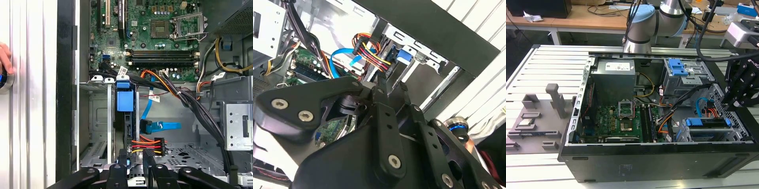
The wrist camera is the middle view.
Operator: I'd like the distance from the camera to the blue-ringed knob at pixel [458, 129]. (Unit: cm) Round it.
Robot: Around 43 centimetres.
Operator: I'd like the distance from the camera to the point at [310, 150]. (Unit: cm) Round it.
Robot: Around 7 centimetres.
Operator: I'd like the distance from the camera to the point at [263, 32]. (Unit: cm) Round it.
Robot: Around 17 centimetres.
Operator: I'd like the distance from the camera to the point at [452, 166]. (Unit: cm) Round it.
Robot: Around 10 centimetres.
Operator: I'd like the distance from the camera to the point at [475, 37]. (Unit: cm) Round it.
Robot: Around 16 centimetres.
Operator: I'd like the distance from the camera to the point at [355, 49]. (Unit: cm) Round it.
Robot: Around 19 centimetres.
